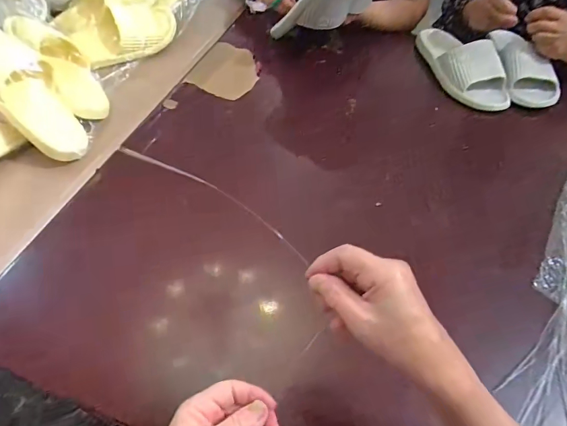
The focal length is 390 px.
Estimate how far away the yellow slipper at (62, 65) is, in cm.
69.7
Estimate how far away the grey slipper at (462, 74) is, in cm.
83.3
